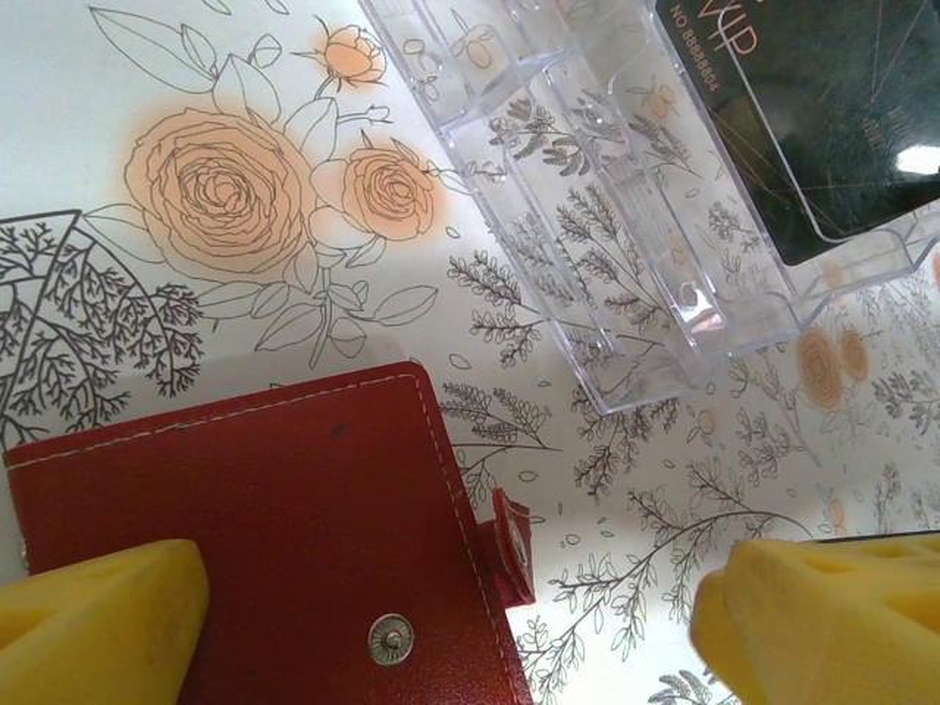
sideways and up-down gripper shift to the red card holder at (317, 495) (inches; count right and up as positive):
[-1.2, +0.0]
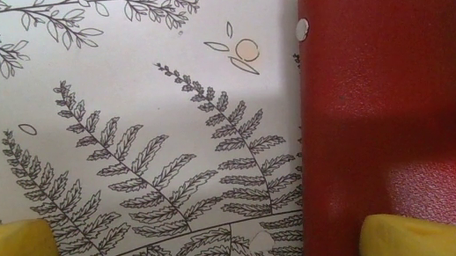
sideways and up-down gripper shift to the red card holder at (393, 49) (inches; count right and up as positive):
[+2.0, +1.7]
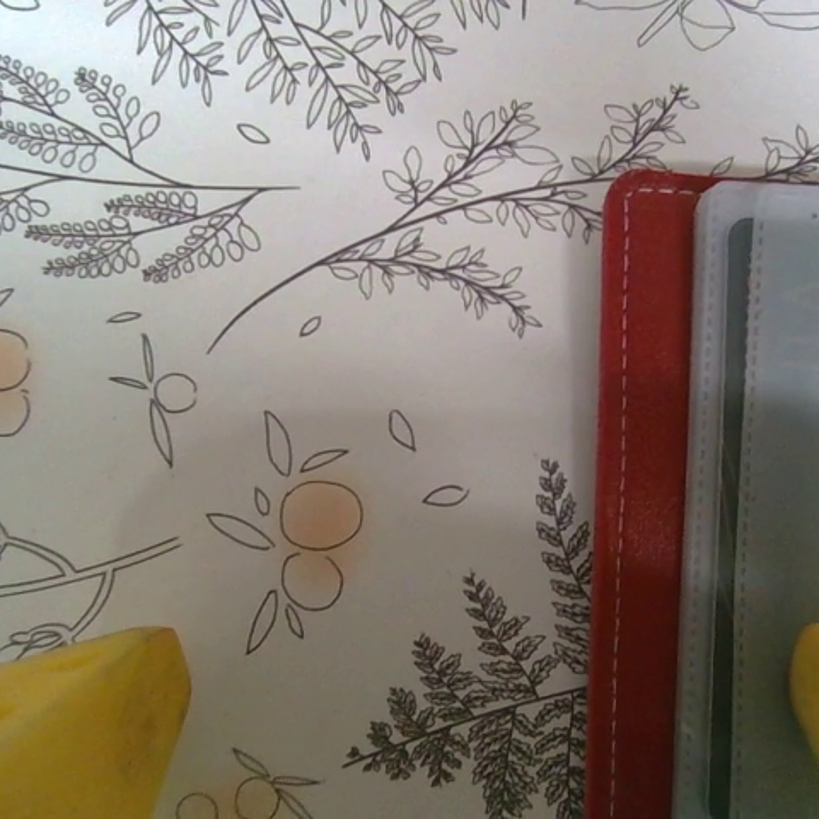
sideways and up-down gripper shift to the red card holder at (652, 203) (inches; count right and up as positive):
[+0.8, +2.2]
